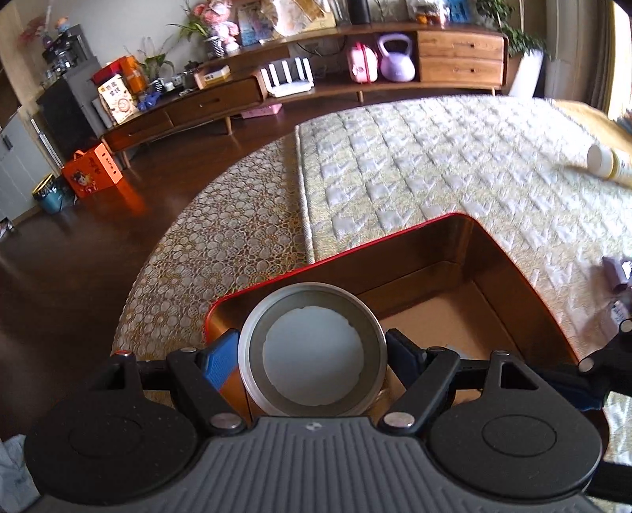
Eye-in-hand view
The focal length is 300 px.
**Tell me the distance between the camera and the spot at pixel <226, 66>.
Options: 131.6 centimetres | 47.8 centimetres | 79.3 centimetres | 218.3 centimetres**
131.6 centimetres

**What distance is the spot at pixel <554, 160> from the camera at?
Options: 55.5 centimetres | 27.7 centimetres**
27.7 centimetres

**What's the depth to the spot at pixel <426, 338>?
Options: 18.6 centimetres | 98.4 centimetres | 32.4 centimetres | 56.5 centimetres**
18.6 centimetres

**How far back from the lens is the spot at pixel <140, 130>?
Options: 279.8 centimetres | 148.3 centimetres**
148.3 centimetres

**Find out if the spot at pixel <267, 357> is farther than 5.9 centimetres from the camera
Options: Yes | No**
Yes

